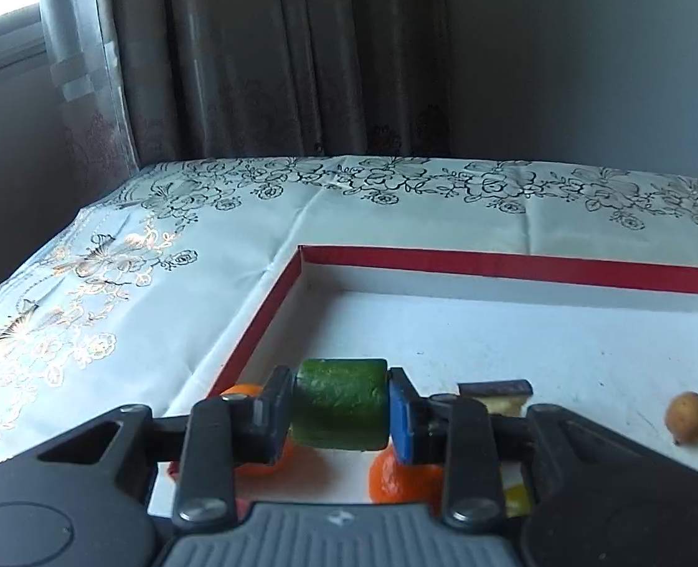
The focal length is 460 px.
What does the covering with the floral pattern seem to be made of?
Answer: It seems to be made of a shiny, satin-like fabric.
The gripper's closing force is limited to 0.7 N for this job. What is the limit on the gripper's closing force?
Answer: The closing force is limited to 0.7 N.
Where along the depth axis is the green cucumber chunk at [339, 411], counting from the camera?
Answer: approx. 0.120 m
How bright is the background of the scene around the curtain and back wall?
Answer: Dim and shadowy
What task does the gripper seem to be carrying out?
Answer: It seems to be picking up or placing a green piece of produce over a tray.
